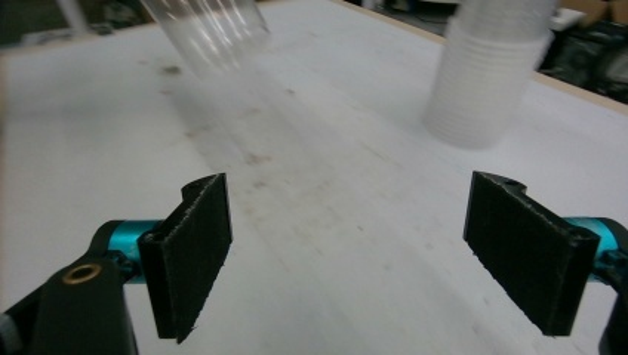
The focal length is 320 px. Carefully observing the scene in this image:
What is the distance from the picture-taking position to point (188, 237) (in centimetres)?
7.3

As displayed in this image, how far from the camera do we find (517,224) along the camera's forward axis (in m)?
0.077

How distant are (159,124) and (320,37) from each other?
273mm

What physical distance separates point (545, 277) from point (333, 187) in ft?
0.586

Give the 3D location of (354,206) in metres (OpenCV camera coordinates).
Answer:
(0.030, 0.020, 0.229)

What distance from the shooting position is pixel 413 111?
319 mm

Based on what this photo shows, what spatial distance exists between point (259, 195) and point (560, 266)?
194 millimetres

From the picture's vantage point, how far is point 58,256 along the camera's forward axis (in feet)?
0.653

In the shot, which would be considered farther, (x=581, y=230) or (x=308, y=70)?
(x=308, y=70)

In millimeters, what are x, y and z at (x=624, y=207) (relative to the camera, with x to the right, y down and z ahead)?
(219, 21, 225)

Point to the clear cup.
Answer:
[211, 25]

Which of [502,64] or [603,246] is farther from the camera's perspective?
[502,64]

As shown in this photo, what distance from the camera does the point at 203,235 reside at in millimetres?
81

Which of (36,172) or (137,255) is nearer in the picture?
(137,255)

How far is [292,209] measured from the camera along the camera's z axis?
22.7 centimetres

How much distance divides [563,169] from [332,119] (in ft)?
0.643

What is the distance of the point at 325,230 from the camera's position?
21.4cm

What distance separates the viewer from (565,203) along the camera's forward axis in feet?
0.749
